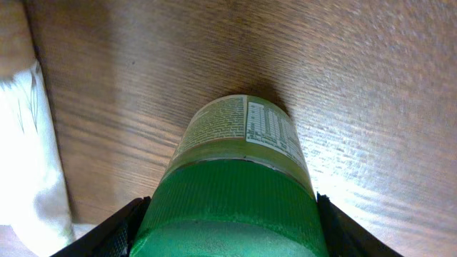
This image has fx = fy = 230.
Straight-line range from the fingertips to the green-lidded jar: 4cm.
